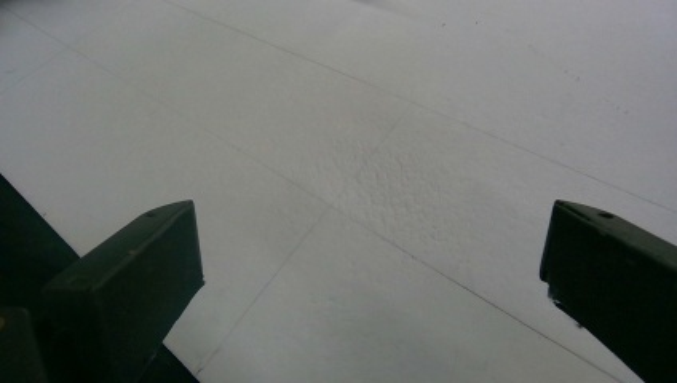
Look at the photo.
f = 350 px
Of pixel (203, 187) and pixel (344, 315), the camera is farther from pixel (203, 187).
The z-distance from the camera to pixel (625, 126) is 21 cm.
Measured in 3D, the distance from pixel (430, 310) to pixel (203, 187) is 15 cm.
